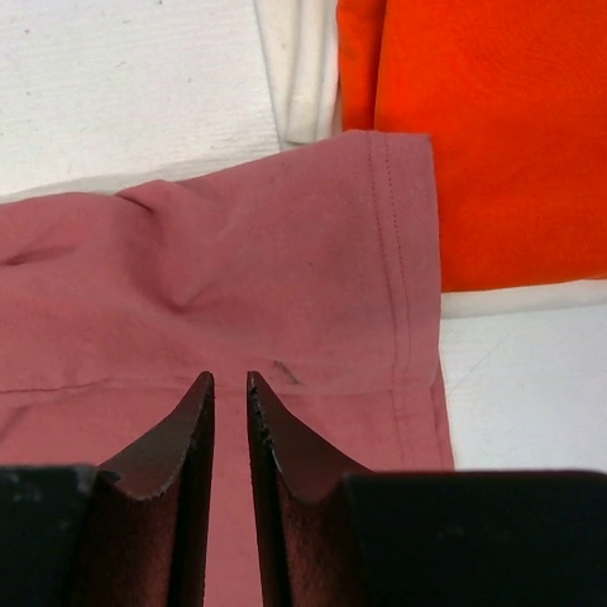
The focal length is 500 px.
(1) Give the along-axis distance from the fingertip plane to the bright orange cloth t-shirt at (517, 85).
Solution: 0.103 metres.
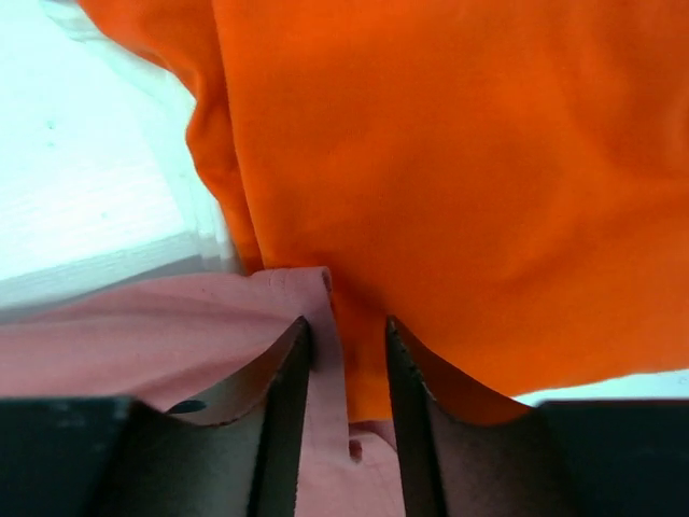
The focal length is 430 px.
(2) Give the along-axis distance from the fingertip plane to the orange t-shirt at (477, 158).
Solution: 0.039 metres.
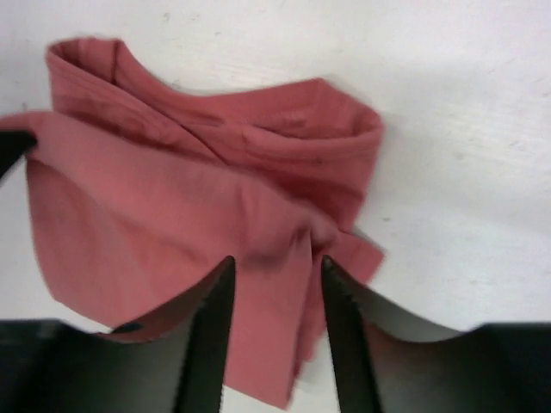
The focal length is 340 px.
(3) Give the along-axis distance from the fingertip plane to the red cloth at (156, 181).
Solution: 0.066 metres.
